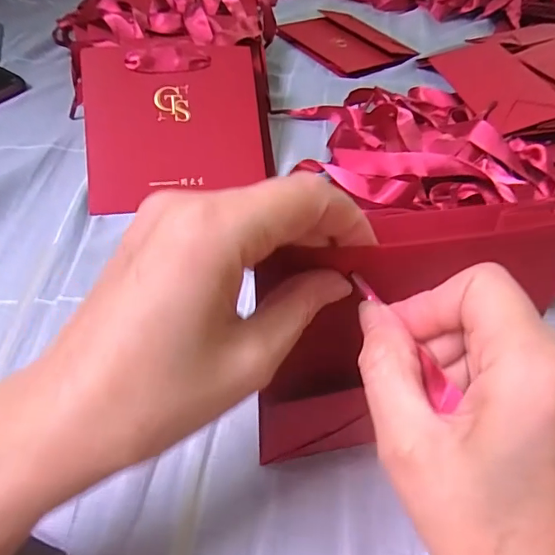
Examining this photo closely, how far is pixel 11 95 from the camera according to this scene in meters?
0.445

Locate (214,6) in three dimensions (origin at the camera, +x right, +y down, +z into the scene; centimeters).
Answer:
(-6.2, -26.7, 45.5)

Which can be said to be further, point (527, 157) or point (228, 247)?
point (527, 157)

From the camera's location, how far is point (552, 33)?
47.5cm

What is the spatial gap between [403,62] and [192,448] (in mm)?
512

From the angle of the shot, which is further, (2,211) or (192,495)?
(2,211)

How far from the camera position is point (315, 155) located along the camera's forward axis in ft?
1.420

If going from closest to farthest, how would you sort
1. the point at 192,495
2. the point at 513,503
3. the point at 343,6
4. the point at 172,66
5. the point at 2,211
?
the point at 513,503, the point at 192,495, the point at 2,211, the point at 172,66, the point at 343,6

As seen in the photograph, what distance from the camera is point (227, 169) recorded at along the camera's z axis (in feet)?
1.244

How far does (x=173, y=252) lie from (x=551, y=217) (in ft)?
0.516

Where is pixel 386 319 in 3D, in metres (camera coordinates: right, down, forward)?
(0.039, 0.015, 0.165)

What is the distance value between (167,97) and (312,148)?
14.1 centimetres

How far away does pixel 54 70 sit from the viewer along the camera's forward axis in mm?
480

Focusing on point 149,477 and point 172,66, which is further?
point 172,66

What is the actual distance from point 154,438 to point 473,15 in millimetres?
764

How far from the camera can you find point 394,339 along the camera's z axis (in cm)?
15.6

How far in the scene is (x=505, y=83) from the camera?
0.414m

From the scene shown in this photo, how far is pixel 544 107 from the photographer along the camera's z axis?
0.388 m

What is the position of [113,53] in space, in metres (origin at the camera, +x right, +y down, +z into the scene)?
(-0.133, -0.182, 0.376)

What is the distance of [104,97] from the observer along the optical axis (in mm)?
366

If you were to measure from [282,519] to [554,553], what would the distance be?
141mm

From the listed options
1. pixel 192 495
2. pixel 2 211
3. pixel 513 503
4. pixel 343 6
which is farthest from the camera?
pixel 343 6

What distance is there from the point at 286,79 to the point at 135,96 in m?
0.206
